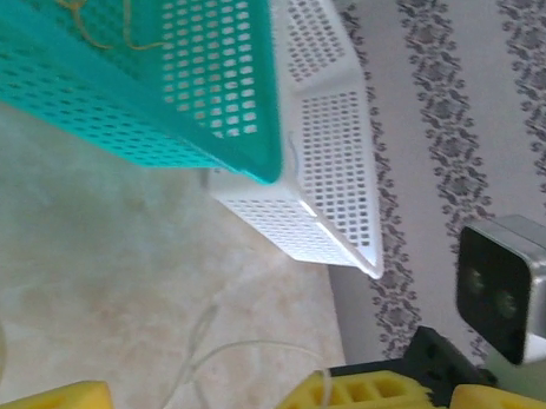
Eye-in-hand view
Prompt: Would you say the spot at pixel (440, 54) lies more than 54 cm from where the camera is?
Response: Yes

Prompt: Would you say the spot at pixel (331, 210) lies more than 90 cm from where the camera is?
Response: No

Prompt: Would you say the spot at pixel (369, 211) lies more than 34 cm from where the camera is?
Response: Yes

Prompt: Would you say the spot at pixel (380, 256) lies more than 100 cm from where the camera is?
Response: No

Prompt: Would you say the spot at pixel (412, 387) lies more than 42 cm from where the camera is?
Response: No

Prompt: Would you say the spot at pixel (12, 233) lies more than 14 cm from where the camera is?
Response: Yes

